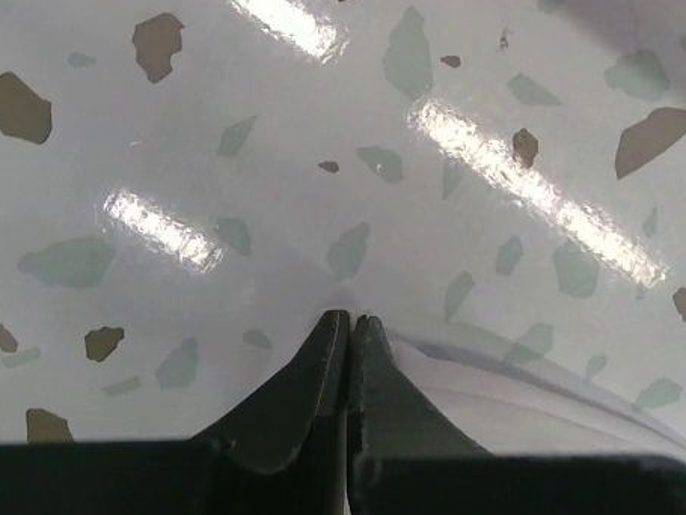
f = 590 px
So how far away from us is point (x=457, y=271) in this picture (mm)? Close to 162 millimeters.
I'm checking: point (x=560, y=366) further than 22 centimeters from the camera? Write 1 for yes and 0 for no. 0
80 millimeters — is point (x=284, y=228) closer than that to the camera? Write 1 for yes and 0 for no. 0
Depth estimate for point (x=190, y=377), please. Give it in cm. The camera is 16.9 centimeters from point (x=190, y=377).
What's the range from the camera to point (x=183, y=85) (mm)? Roughly 150 millimeters.
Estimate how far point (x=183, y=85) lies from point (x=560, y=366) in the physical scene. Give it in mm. Around 130 millimeters, point to point.
